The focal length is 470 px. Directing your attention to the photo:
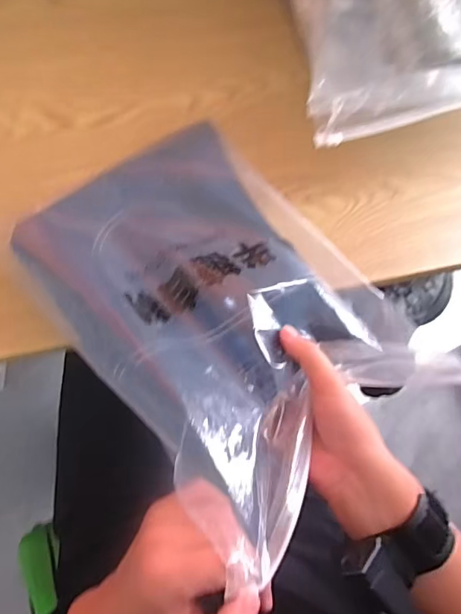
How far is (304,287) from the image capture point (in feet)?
1.371

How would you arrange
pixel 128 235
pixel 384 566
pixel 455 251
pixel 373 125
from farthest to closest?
pixel 455 251 > pixel 373 125 > pixel 128 235 > pixel 384 566

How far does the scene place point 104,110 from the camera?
541 mm

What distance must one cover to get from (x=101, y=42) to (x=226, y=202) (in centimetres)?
30.2

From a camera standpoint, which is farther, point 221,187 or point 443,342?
point 443,342

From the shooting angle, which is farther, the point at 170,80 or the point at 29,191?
the point at 170,80

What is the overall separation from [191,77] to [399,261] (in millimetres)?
328

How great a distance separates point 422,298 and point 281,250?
44.5cm

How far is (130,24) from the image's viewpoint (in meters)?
0.581

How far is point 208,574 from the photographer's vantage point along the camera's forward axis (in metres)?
0.261

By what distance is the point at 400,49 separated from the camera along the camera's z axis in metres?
0.473

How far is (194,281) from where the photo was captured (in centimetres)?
39.3

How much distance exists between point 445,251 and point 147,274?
323 mm

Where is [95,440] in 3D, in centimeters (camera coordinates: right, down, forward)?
(-15.3, 14.7, 51.2)

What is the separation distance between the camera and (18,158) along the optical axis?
49.8 centimetres

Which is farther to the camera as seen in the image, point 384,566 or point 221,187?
point 221,187

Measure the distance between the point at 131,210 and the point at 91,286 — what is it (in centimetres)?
9.1

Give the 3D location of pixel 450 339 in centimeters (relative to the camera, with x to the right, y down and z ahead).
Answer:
(66.0, 9.5, 151.7)

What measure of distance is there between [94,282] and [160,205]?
0.104 m

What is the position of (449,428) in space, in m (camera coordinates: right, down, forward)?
(0.520, 0.292, 1.203)

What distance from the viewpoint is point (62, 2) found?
1.932 feet

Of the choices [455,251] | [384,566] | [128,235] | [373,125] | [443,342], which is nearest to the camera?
[384,566]

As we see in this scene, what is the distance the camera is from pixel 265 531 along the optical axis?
30.4cm
